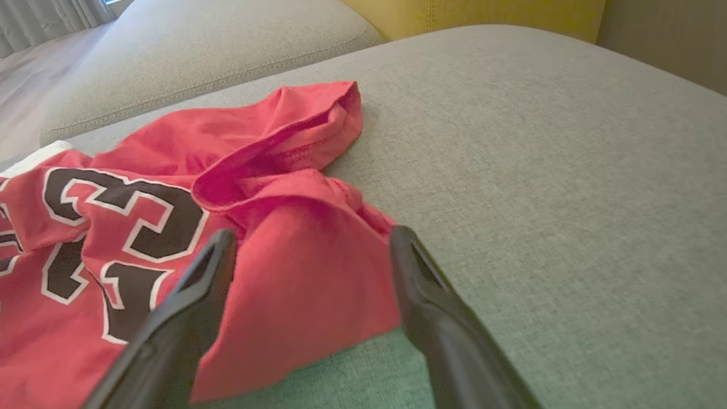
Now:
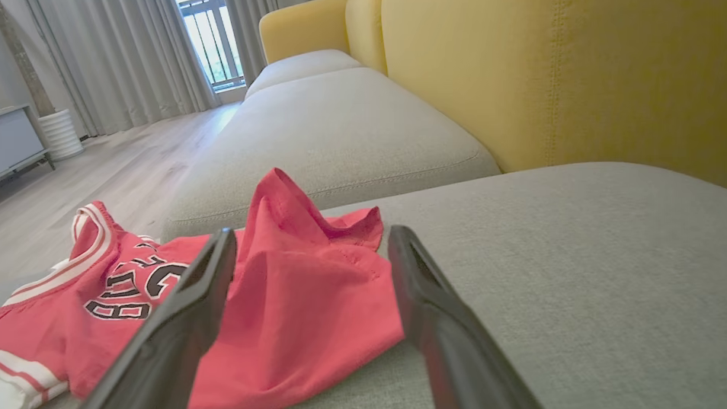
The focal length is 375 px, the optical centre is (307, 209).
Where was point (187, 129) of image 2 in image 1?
[78, 49]
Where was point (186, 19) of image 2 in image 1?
out of view
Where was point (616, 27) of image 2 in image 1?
out of view
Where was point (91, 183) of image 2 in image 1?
out of view
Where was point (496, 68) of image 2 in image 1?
out of view
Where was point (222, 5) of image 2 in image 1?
out of view
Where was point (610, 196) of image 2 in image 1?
[465, 47]
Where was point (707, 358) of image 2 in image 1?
[513, 155]
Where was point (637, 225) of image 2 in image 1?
[481, 65]
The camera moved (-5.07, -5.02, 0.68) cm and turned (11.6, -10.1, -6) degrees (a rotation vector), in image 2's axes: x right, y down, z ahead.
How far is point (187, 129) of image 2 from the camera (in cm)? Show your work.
Match in image 1: (78, 49)
Lens distortion: small
Without the rotation = (78, 49) rotated by (-11.6, 10.1, 6) degrees = (183, 125)
Disparity in x = 183 - 187 = -4 px, too small to triangulate
Estimated depth ≈ 290.5 cm
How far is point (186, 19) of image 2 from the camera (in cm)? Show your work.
Match in image 1: out of view, so can't triangulate
Estimated depth ≈ 341.3 cm
